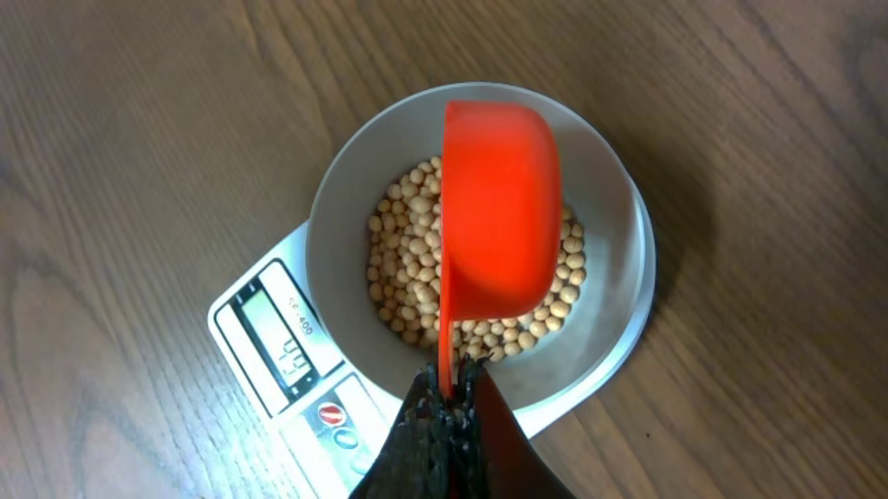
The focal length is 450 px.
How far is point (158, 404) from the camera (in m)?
0.265
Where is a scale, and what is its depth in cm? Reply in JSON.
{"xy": [322, 406], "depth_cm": 22.8}
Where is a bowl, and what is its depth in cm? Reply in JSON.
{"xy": [396, 140], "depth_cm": 18.2}
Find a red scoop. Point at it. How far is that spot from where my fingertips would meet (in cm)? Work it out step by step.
Where the fingertips would meet: at (438, 412), depth ≈ 9.5 cm
Red scoop: at (501, 175), depth ≈ 10.1 cm
Forward = object depth - fingertip depth = 10.1 - 9.5 = 0.6 cm
Right of the fingertips ≈ 1.4 cm
Down from the fingertips ≈ -5.1 cm
Distance = sqrt(forward^2 + right^2 + down^2) = sqrt(0.6^2 + 1.4^2 + (-5.1)^2) = 5.3 cm
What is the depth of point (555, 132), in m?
0.164
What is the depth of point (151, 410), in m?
0.265
